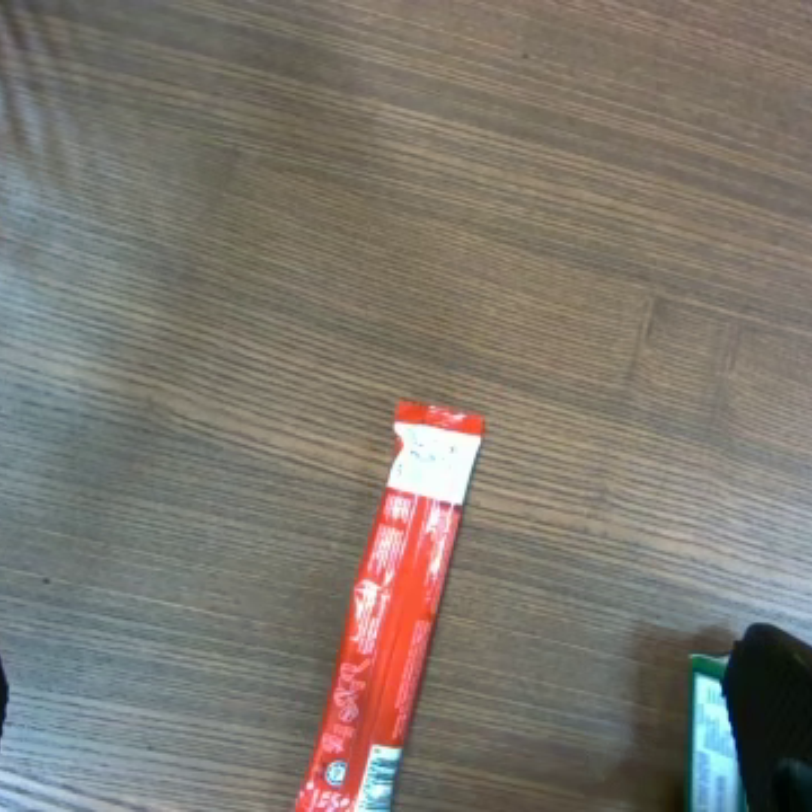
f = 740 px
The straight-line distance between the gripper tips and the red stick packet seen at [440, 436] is 16 centimeters.
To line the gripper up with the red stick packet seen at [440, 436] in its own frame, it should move 3 centimeters to the right and 5 centimeters down.
